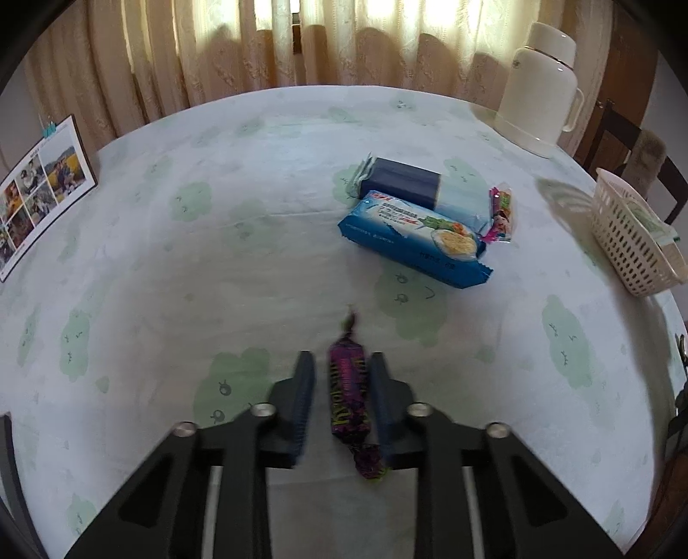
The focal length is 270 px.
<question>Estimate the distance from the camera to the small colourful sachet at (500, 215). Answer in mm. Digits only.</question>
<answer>179</answer>
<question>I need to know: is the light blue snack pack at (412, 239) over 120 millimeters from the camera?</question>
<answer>Yep.</answer>
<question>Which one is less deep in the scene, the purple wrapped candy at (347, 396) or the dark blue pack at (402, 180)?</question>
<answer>purple wrapped candy</answer>
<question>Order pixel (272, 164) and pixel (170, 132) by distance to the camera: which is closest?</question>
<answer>pixel (272, 164)</answer>
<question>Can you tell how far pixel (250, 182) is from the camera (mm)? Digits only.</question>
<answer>217</answer>
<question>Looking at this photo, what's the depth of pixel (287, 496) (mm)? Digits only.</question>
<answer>92</answer>
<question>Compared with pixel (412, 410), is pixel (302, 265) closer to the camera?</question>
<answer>Nope.</answer>
